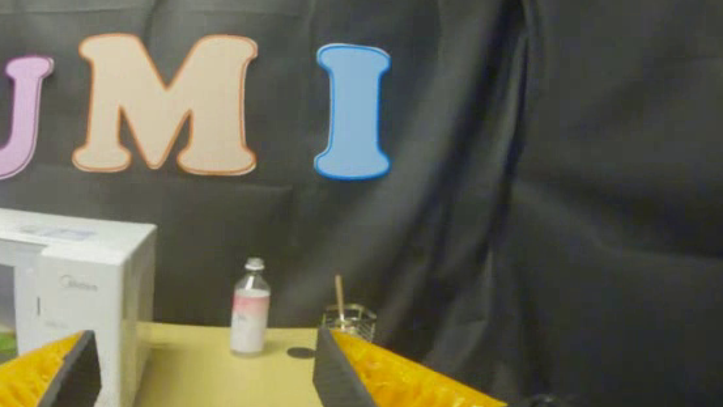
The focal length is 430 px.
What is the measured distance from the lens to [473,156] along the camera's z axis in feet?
3.062

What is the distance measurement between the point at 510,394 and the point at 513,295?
0.946 feet

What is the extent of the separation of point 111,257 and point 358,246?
57.4 centimetres

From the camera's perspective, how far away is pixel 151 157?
701 mm

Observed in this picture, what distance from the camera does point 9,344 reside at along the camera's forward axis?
35.7cm

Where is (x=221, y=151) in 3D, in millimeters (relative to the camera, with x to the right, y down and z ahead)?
(-258, -110, 744)

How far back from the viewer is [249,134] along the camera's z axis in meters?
0.762

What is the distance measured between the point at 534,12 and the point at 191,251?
40.34 inches

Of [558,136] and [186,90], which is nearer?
[186,90]

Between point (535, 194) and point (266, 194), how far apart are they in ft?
2.005

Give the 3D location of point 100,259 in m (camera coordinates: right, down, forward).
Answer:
(-0.221, 0.062, 0.310)

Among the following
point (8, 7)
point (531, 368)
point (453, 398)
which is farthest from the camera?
point (531, 368)

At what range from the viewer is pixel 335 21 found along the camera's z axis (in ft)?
2.658

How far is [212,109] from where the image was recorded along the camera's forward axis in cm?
73.2

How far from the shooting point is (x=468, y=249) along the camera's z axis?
0.937 meters

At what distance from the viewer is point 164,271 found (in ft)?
2.421

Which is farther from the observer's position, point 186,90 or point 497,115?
point 497,115

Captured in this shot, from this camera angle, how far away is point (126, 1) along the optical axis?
2.199 feet

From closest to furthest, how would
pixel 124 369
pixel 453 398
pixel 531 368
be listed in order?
pixel 453 398
pixel 124 369
pixel 531 368

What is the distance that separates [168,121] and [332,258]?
0.447m

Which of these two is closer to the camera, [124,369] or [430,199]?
[124,369]

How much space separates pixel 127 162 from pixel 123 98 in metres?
0.145

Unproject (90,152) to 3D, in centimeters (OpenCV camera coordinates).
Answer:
(-50.3, -10.5, 66.4)
